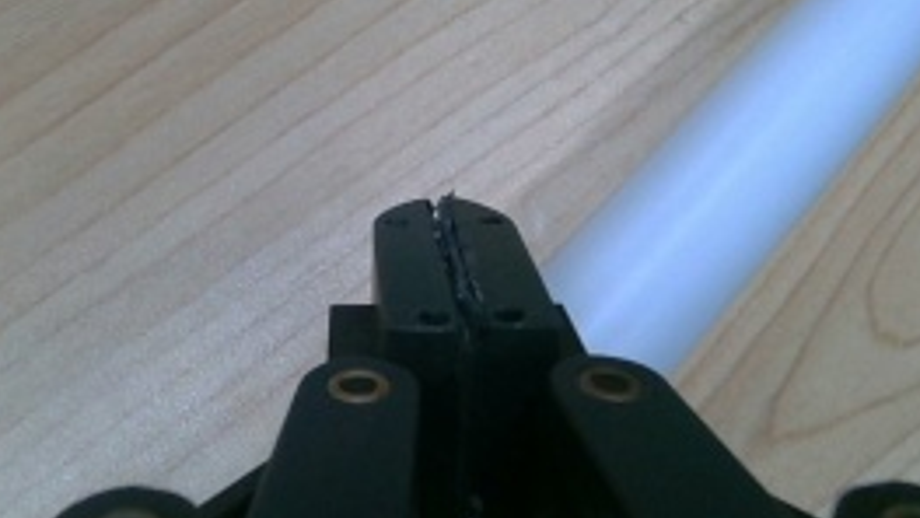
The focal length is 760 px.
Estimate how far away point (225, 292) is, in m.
0.13
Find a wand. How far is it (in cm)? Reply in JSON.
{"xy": [806, 117], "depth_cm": 13.5}
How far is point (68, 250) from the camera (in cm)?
13.2
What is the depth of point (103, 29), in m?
0.15
